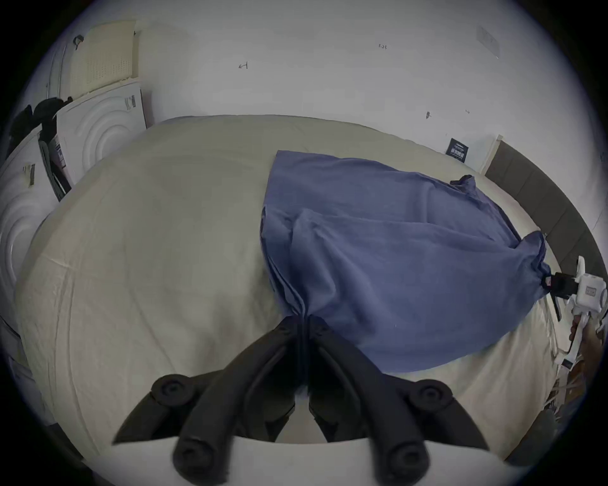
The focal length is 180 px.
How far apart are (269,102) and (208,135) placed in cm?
52.4

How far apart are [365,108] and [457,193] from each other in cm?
71.1

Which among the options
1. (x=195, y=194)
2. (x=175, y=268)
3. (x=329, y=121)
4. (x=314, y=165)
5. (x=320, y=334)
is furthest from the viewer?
(x=329, y=121)

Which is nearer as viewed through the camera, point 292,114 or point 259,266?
point 259,266

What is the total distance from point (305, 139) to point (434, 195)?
0.32m

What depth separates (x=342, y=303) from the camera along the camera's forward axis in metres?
0.13

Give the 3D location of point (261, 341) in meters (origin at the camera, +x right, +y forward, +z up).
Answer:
(-0.021, 0.080, -0.049)

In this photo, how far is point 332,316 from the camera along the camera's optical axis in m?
0.13

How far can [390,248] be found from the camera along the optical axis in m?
0.17

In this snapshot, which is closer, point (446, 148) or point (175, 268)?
point (175, 268)

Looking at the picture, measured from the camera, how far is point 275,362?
0.07 meters

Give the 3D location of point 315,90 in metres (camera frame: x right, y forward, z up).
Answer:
(0.051, 0.654, 0.732)

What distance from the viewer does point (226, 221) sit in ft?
0.58

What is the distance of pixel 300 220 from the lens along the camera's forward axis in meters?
0.17

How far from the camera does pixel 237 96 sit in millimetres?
668

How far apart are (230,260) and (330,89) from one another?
92.2 centimetres

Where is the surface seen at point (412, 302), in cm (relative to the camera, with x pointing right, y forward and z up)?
(9.7, 13.7, -5.3)

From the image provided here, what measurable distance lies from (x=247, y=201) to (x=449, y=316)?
250mm

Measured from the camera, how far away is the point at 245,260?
150 mm

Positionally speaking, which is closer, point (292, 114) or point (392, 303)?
point (392, 303)

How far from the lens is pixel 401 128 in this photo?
2.444 feet

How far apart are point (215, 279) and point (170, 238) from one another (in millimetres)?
77

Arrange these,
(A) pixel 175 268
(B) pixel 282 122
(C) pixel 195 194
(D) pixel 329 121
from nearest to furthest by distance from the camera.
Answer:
(A) pixel 175 268 < (C) pixel 195 194 < (B) pixel 282 122 < (D) pixel 329 121
